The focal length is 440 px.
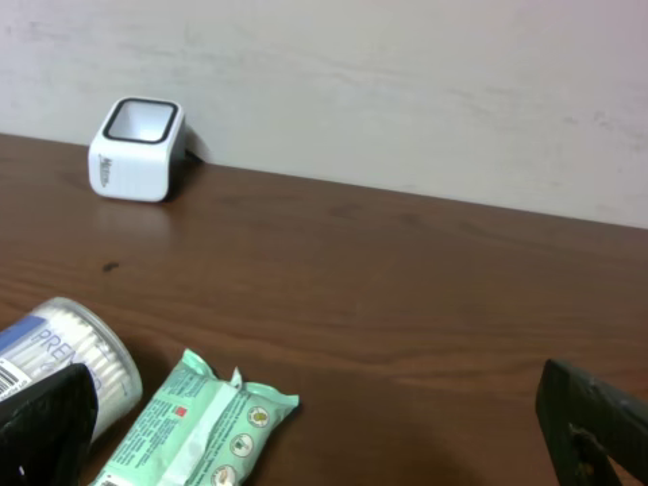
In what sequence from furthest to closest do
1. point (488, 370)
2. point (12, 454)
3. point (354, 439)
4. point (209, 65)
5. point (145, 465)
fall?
point (209, 65) → point (488, 370) → point (354, 439) → point (145, 465) → point (12, 454)

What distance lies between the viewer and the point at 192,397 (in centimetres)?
24.5

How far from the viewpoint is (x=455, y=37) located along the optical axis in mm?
514

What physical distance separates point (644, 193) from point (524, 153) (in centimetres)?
17.6

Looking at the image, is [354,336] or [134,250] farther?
[134,250]

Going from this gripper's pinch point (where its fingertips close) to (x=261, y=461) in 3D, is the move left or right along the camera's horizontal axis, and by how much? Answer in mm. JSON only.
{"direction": "left", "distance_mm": 33}

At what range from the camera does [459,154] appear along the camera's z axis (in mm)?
583

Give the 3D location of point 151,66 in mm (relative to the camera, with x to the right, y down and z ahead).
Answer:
(-221, -226, 551)

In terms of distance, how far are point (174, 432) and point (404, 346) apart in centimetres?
18.8

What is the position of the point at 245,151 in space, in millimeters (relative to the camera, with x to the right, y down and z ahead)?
(-109, -126, 601)

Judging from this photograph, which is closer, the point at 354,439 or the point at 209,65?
the point at 354,439

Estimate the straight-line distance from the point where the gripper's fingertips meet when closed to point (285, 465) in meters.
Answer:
0.18

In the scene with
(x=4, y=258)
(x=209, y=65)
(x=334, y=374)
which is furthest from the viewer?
(x=209, y=65)

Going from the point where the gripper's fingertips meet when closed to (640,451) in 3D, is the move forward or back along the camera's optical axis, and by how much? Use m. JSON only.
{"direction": "back", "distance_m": 0.026}

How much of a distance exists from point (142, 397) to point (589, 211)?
0.60m

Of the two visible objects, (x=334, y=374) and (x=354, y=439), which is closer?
(x=354, y=439)

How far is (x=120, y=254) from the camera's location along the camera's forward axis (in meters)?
0.40

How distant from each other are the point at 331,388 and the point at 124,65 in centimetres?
48.9

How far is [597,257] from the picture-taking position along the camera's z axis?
529 mm

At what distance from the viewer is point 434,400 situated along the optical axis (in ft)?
1.01

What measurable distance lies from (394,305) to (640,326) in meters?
0.24

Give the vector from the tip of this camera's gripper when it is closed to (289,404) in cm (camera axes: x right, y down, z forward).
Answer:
(-1.8, 6.4, 17.2)

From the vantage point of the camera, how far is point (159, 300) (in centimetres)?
35.6

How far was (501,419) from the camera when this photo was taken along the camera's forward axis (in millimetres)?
301

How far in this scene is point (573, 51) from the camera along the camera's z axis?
51.5cm

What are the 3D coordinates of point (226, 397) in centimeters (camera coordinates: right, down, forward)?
(-5.6, 8.9, 24.9)

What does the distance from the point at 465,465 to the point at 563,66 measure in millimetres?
471
